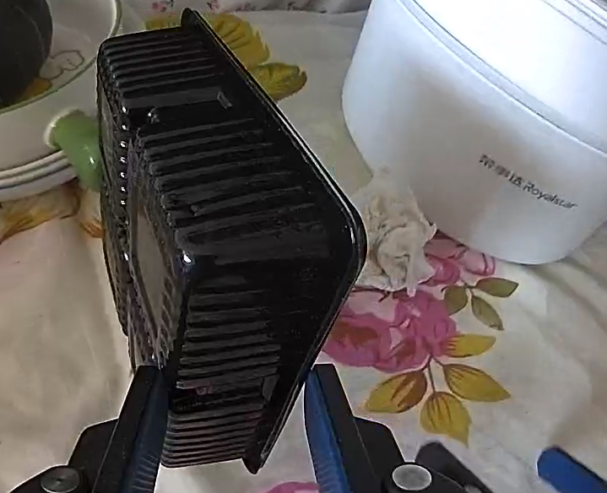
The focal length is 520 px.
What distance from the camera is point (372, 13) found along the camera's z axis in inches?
11.65

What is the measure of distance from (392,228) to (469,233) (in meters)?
0.053

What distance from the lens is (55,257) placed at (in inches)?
9.57

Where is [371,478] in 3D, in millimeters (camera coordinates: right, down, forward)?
(12, 37, 77)

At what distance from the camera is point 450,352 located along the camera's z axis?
0.275 meters

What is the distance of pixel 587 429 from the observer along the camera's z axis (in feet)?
0.886

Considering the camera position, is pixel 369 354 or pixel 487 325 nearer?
pixel 369 354

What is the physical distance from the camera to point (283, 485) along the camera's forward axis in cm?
21.1

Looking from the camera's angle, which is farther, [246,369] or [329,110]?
[329,110]

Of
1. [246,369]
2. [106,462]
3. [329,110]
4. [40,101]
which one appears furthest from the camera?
[329,110]

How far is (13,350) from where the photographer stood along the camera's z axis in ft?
0.692

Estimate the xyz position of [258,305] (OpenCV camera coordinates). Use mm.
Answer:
(-8, 10, 89)

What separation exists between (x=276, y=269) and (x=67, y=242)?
0.204 metres

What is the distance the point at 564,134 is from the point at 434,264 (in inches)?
4.49

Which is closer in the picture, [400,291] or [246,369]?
[246,369]

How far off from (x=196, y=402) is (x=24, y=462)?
0.133 m

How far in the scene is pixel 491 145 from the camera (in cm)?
25.1

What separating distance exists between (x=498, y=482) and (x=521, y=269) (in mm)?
140

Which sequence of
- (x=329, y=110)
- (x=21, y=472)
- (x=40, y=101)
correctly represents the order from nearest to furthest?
(x=21, y=472)
(x=40, y=101)
(x=329, y=110)

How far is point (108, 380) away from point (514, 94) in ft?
0.761

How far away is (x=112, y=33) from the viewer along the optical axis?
0.233 meters

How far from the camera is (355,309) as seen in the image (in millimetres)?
273

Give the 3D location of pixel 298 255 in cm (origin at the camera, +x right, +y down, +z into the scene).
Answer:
(-0.1, 0.1, 8.2)
